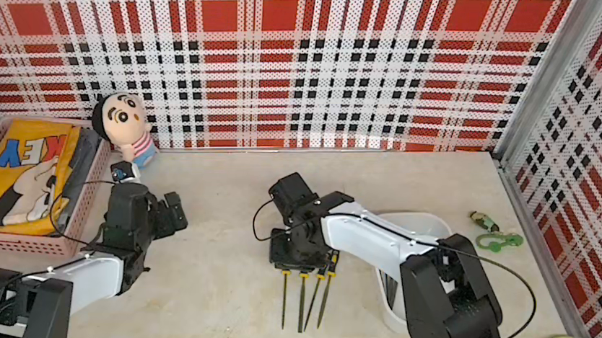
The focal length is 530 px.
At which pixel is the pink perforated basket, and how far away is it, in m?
(26, 243), 1.021 m
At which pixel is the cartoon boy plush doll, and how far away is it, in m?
(120, 116), 1.106 m
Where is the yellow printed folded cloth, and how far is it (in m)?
(23, 185), 1.087 m
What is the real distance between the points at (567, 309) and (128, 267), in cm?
85.4
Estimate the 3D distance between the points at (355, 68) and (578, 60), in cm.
42.4
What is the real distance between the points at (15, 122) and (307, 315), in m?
0.770
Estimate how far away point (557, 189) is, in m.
1.095
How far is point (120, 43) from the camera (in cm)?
106.9
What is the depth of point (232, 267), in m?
1.047
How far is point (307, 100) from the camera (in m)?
1.199
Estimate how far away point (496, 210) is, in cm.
113.6
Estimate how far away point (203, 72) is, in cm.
112.7
